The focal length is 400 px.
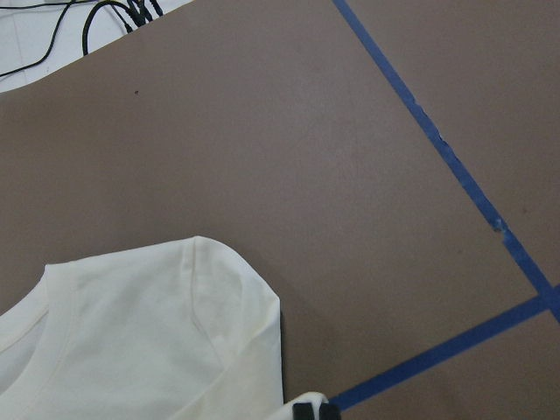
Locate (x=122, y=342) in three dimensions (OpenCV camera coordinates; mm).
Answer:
(-120, 102, 307)

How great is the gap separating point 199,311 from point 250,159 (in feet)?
0.433

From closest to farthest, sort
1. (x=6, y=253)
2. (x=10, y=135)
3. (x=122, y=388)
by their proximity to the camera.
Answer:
(x=122, y=388) → (x=6, y=253) → (x=10, y=135)

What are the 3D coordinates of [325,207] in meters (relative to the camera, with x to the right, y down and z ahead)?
(0.035, -0.001, 0.318)

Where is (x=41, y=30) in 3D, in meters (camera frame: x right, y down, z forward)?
(-0.369, -0.275, 0.620)

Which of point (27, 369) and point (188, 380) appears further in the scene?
point (27, 369)

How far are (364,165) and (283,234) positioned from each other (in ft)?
0.279

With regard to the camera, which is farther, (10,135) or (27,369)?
(10,135)

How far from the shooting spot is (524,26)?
344mm

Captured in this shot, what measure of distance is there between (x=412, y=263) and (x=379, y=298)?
3.5 cm

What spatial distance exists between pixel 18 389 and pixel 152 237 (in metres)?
0.151

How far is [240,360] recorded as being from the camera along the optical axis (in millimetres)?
273

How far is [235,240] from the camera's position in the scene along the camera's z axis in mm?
322

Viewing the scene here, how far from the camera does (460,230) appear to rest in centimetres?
29.3

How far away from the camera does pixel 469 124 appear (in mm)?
321

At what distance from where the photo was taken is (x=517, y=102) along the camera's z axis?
32.0 centimetres

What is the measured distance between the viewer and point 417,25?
0.365 meters

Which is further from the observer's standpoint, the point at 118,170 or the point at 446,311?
the point at 118,170

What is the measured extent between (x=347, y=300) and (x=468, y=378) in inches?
3.53

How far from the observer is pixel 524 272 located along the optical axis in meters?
0.275

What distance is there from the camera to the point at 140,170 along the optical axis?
364mm

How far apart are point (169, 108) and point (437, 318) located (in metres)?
0.293

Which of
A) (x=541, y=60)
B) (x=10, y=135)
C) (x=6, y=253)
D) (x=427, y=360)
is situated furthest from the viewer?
(x=10, y=135)
